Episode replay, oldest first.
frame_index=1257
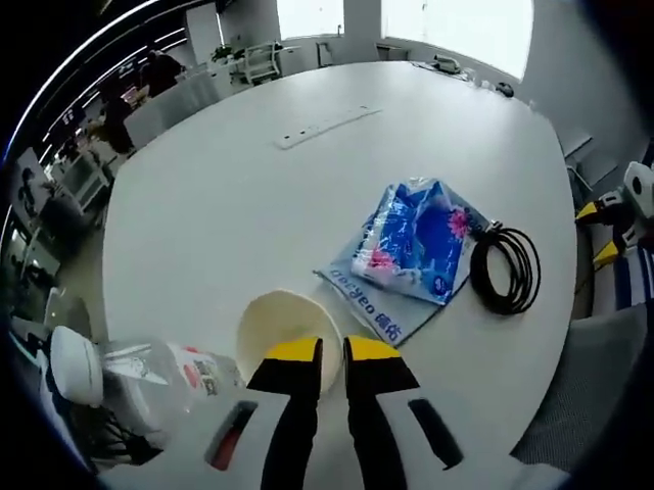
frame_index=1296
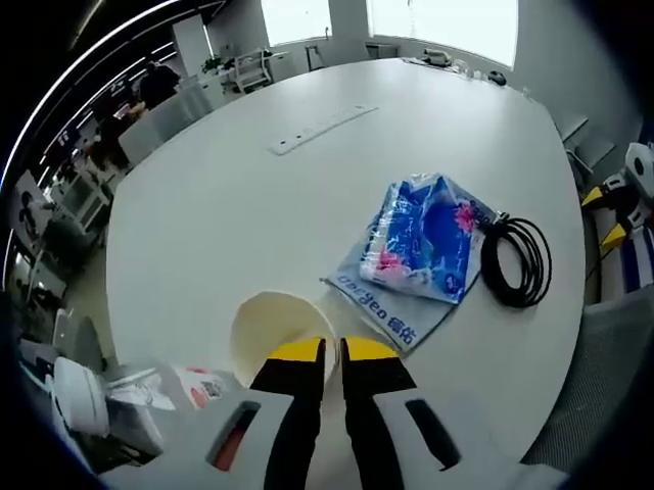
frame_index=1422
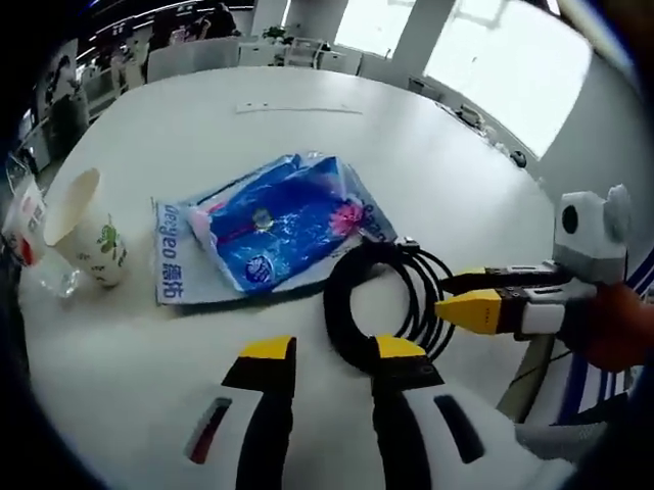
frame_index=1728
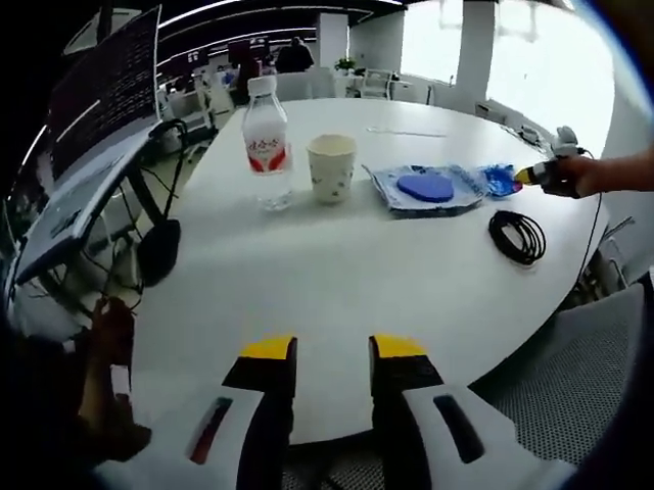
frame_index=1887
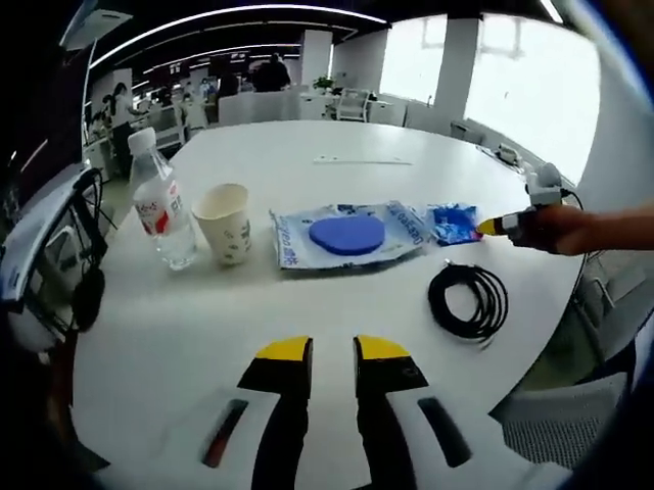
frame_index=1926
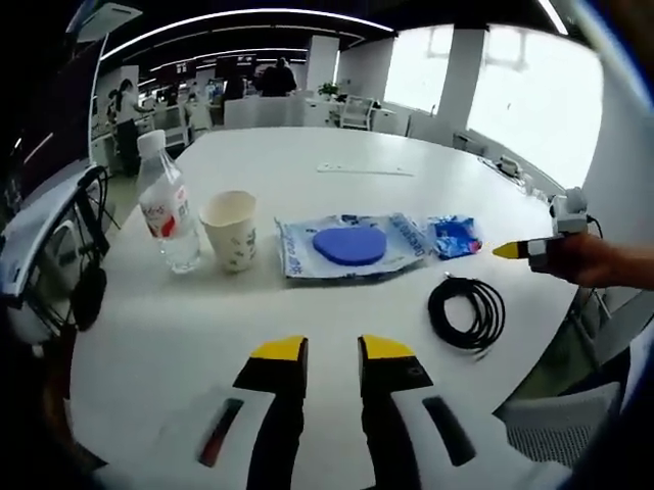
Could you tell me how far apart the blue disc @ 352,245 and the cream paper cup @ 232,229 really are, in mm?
160 millimetres

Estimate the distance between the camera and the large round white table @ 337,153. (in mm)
644 millimetres

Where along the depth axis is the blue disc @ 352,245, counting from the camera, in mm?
295 millimetres

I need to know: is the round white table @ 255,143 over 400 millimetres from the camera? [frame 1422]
nope

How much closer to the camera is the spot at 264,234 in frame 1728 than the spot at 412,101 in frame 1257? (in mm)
261 millimetres

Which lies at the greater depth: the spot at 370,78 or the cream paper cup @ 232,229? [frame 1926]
the spot at 370,78

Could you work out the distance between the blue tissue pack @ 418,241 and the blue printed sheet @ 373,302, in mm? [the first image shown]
73 millimetres

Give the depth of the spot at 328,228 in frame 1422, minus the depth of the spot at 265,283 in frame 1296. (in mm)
-39 millimetres

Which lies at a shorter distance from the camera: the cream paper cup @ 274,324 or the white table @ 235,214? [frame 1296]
the cream paper cup

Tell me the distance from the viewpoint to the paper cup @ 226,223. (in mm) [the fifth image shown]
197 millimetres

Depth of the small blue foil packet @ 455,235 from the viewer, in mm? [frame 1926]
360 millimetres

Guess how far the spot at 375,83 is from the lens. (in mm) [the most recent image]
3806 millimetres

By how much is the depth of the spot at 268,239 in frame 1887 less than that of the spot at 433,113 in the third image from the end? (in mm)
544 millimetres

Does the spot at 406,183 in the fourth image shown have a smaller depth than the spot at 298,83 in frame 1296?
yep

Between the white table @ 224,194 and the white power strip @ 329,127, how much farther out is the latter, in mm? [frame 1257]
101 millimetres

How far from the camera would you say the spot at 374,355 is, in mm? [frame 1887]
88 millimetres

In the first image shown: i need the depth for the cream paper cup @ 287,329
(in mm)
124 millimetres

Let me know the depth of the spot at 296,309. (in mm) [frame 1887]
213 millimetres

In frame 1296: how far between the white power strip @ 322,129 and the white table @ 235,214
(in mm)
253 millimetres

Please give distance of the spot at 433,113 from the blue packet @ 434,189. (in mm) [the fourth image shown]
819 millimetres

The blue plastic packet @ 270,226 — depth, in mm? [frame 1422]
165 millimetres

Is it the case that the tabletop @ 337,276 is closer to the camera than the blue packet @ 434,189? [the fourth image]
yep

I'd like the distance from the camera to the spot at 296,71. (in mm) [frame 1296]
2550 millimetres

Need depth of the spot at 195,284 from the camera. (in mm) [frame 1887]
215 millimetres

